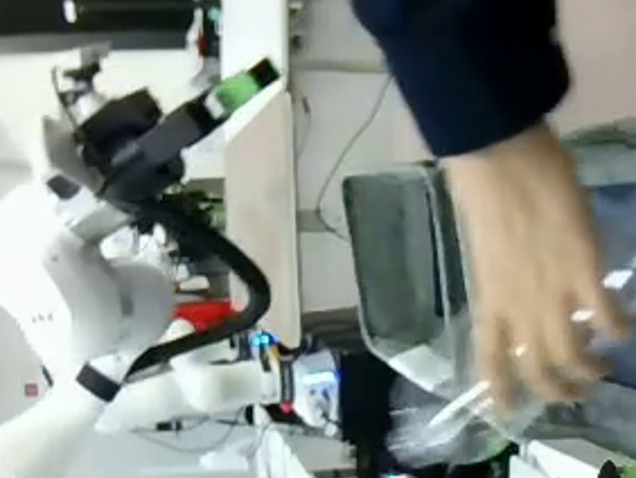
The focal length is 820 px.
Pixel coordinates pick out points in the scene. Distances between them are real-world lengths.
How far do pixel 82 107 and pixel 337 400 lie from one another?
138.9 cm

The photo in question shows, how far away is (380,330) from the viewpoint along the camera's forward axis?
99.3 centimetres

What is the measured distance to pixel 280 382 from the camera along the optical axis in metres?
2.018

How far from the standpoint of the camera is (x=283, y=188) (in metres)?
2.183

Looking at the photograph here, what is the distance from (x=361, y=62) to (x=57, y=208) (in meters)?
1.854

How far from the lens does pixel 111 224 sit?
2.334 feet

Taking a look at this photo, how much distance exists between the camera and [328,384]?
6.523ft

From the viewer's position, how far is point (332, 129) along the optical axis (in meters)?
2.351

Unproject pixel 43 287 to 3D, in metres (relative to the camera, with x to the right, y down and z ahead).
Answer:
(-0.246, 0.041, 0.710)

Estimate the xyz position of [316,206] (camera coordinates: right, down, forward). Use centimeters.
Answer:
(-0.3, -9.0, 225.3)

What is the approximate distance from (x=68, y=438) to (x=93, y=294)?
140 mm

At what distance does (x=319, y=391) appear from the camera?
78.77 inches

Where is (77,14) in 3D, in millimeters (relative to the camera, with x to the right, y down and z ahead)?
(-1719, -1627, 5596)

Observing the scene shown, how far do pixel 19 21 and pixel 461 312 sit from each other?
556.2 cm

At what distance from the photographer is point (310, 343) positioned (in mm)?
2096

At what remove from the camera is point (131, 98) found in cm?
69.9

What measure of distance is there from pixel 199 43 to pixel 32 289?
205.68 inches
